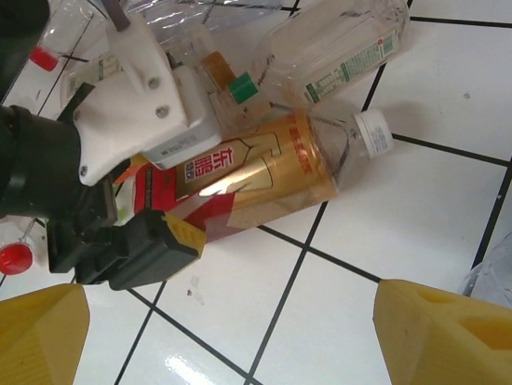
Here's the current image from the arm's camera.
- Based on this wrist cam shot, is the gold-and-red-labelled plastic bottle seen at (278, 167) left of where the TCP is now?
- No
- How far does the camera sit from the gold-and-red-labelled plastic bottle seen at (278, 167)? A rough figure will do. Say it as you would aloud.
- Twenty-four centimetres
